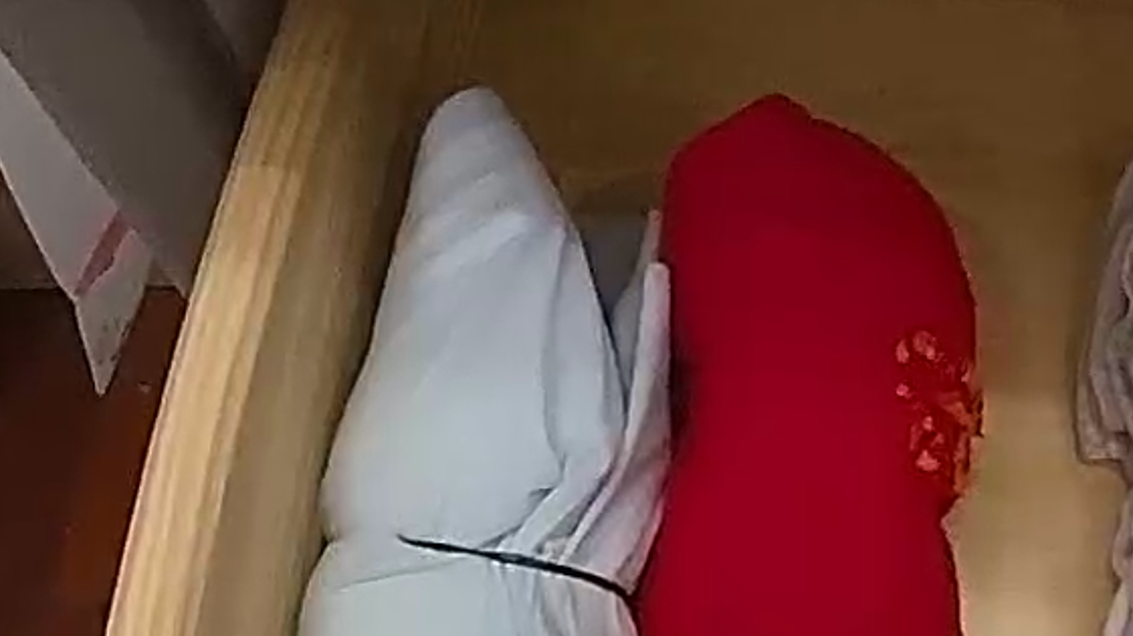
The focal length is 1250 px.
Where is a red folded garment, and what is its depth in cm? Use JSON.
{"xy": [806, 445], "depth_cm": 20.6}
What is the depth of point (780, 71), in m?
0.293
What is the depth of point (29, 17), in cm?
17.5
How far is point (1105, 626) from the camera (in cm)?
22.8
